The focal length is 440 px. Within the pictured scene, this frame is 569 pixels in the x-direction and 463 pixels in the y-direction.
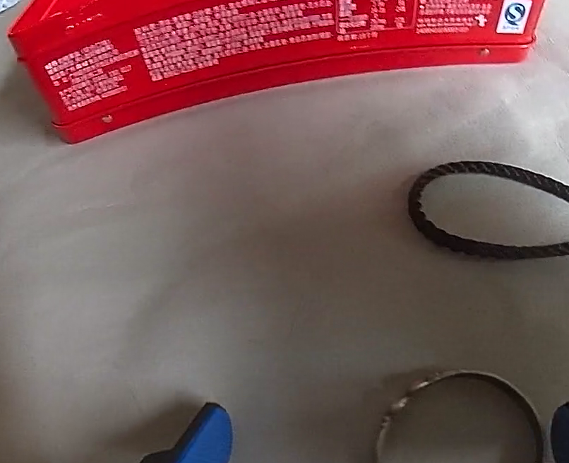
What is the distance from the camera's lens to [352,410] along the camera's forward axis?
11.3 cm

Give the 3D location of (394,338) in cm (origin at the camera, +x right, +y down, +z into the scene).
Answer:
(3.2, 3.2, 12.2)

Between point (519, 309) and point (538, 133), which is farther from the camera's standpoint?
point (538, 133)

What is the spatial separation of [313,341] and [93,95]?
0.480ft

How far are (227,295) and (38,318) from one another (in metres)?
0.080

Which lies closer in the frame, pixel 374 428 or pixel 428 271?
pixel 374 428

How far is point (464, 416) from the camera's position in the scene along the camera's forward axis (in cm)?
10.6

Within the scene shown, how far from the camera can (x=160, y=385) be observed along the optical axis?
0.126 m

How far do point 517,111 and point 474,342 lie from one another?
112mm

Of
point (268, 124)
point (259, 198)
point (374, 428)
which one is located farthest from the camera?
point (268, 124)

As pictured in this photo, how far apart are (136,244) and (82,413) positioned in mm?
62

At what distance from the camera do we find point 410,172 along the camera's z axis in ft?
0.510

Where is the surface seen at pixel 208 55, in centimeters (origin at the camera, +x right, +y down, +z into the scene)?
(-3.6, -7.5, 17.4)

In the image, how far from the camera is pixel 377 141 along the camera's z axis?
16.6 cm

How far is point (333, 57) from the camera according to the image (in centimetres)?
18.3

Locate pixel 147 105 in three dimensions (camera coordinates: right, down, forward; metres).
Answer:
(-0.065, -0.059, 0.189)

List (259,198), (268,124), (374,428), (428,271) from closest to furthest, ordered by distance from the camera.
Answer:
(374,428)
(428,271)
(259,198)
(268,124)

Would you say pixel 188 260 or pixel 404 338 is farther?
pixel 188 260

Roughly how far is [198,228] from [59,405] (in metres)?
0.080

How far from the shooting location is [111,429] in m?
0.120

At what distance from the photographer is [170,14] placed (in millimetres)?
155

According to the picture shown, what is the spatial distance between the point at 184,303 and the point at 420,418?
8.2 cm

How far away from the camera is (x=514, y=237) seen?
135 millimetres
